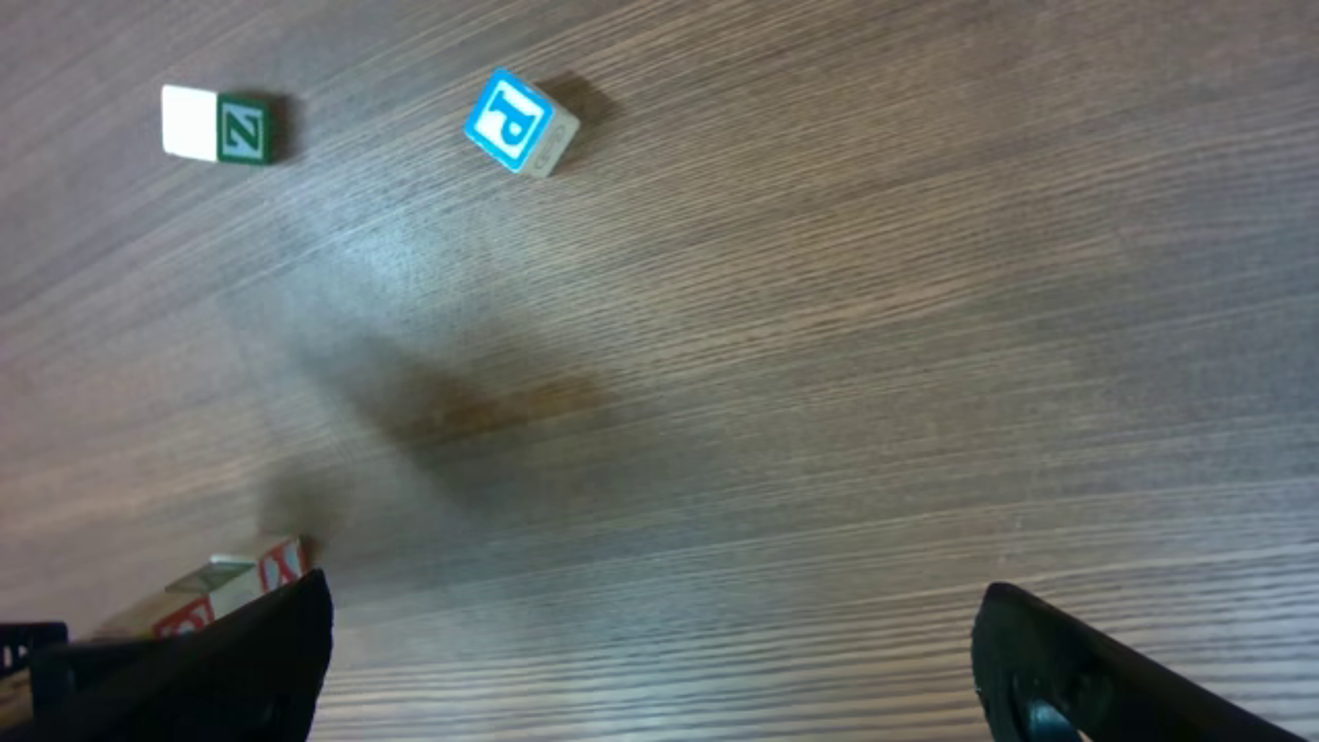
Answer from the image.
Question: How wide should I open the fingers to get around the blue-framed cube seen at x=524, y=126?
Answer: 38 mm.

Question: So how far away from us is the blue-framed cube seen at x=524, y=126 in this picture?
Answer: 260 mm.

